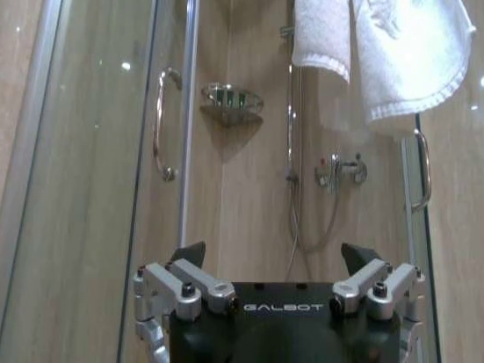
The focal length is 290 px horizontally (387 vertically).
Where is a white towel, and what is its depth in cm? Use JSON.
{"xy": [321, 42], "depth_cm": 42.7}
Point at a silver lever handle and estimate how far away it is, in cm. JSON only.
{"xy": [167, 171], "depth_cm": 47.2}
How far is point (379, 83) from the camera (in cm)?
41.7
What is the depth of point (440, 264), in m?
0.921
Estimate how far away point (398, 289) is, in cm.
13.7
